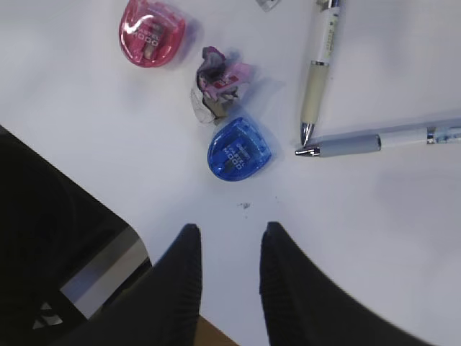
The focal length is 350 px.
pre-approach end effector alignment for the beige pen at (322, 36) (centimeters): right 6, up 5
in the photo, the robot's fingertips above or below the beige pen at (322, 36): below
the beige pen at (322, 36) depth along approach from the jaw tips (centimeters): 14
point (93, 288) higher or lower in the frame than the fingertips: lower
